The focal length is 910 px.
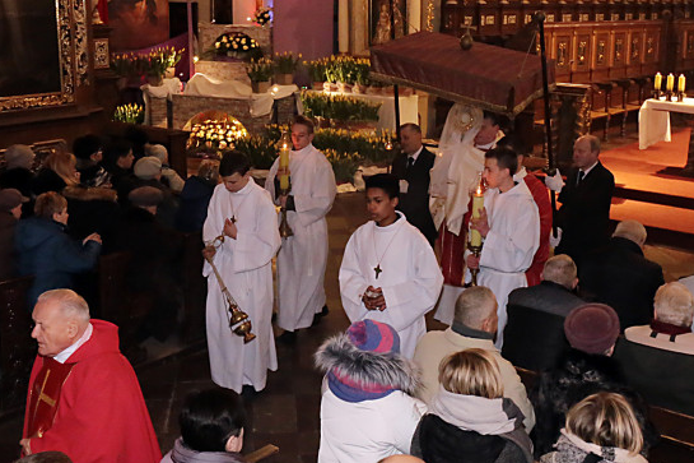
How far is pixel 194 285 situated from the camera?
25.1 feet

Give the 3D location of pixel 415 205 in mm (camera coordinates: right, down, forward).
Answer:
(645, -240, 8485)

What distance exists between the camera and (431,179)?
27.7ft

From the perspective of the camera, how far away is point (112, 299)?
22.9ft

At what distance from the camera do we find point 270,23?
692 inches

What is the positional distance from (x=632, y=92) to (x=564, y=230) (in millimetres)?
10793

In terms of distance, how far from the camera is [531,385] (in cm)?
516

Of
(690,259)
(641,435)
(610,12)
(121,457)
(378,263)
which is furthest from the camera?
(610,12)

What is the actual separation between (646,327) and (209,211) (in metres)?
3.41

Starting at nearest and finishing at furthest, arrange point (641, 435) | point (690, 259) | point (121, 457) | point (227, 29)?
point (641, 435)
point (121, 457)
point (690, 259)
point (227, 29)

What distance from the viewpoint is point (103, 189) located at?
7.12 meters

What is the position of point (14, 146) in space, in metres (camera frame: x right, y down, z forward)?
(-3.47, -0.89, 9.47)

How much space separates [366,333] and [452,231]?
4118 millimetres

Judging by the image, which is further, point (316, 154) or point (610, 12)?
point (610, 12)

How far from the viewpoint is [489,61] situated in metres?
8.34

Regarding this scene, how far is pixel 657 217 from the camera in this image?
37.6 feet

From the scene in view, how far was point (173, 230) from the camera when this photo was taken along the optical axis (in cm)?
754

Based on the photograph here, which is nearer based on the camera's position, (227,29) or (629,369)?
(629,369)

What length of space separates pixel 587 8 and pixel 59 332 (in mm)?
17385

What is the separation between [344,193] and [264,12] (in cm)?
585

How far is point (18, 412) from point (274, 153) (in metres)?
6.51

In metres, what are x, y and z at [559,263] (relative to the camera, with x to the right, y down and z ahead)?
(1.21, 0.18, 5.17)

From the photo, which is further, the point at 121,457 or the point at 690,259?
the point at 690,259
